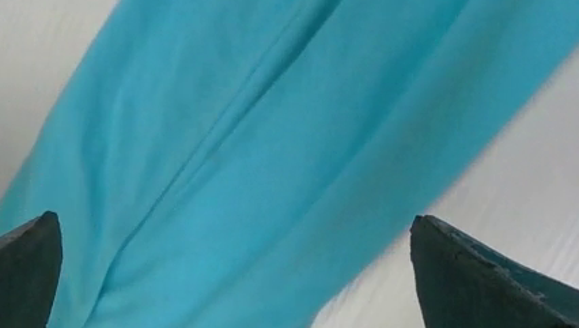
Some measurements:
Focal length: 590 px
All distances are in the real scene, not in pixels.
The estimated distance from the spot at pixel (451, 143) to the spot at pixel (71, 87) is 207 mm.
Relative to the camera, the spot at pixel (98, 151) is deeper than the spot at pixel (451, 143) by 54 mm.
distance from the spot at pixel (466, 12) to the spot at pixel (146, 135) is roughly 170 mm
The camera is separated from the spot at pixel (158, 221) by 310 mm.
